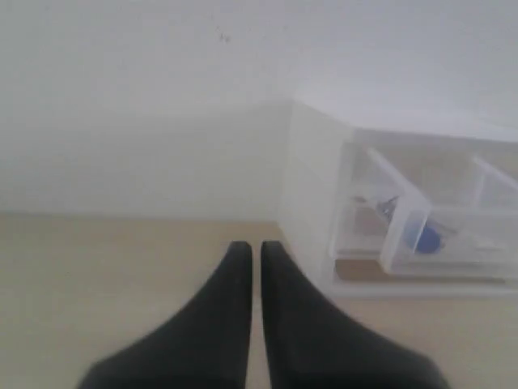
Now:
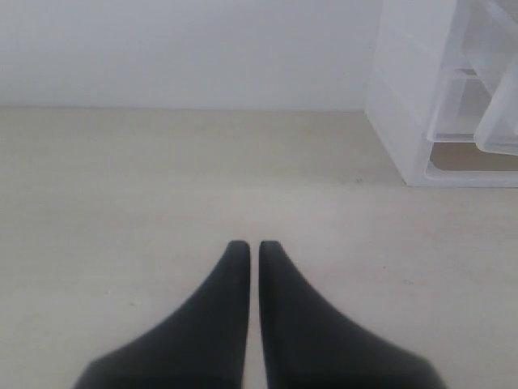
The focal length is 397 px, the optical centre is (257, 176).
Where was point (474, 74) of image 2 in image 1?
[364, 201]
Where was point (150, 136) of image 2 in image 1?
[60, 245]
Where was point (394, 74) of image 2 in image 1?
[301, 194]
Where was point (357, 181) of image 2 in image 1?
hidden
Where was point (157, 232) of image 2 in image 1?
[54, 357]
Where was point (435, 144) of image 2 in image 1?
[336, 261]
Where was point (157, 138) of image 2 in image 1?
[67, 246]
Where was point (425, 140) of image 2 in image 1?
[328, 256]
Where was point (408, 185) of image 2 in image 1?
hidden
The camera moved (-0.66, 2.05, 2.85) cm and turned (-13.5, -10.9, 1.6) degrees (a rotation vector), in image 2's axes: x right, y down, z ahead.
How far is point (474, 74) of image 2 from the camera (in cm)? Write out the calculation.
In image 1: (364, 201)
Lens distortion: small
With the camera's turn undone = (364, 201) rotated by (13.5, 10.9, -1.6) degrees = (452, 100)
Disparity in y = 100 - 74 = 26 px
Pixels from centre = 100 - 176 = -76 px
Depth = (focal length * move down - pixels from centre * move ahead) / disparity = (397 * 2.05 - (-76) * 2.85) / 26 = (813.85 - (-216.6)) / 26 = 1030.45 / 26 = 39.6 cm
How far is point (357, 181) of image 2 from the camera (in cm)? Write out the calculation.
In image 1: hidden, so can't triangulate
Depth by eye ~ 48.6 cm
